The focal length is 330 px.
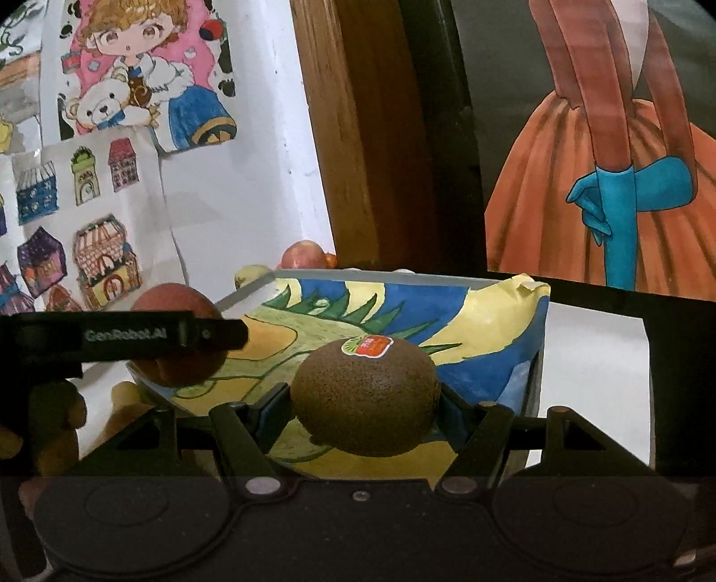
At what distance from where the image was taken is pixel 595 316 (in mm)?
289

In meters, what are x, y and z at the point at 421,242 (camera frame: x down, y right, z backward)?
(-0.119, 0.110, -0.592)

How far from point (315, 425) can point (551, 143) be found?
1.875 feet

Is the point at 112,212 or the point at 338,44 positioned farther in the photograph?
the point at 338,44

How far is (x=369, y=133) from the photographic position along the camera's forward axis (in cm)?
43.3

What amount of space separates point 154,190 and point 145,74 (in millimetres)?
162

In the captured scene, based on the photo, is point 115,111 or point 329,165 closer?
point 115,111

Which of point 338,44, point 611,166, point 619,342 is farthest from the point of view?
point 611,166

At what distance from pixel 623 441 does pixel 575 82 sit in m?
0.533

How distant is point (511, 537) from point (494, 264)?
2.110ft

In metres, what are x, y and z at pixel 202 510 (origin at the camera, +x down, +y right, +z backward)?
(0.034, -0.027, -0.045)

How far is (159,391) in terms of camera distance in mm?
236

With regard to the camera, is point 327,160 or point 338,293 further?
point 327,160

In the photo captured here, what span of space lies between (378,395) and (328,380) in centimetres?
1.9

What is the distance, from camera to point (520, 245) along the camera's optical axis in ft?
1.880

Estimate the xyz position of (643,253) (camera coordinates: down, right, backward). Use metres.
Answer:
(-0.097, 0.497, -0.427)

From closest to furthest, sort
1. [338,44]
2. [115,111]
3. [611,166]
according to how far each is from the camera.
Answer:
1. [115,111]
2. [338,44]
3. [611,166]

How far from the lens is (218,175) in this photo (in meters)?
0.409

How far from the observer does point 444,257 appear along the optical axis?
0.676 m

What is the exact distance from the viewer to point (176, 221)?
0.372 m

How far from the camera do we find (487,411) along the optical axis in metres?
0.089

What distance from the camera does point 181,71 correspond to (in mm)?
315

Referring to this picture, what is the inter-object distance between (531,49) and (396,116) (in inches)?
10.84
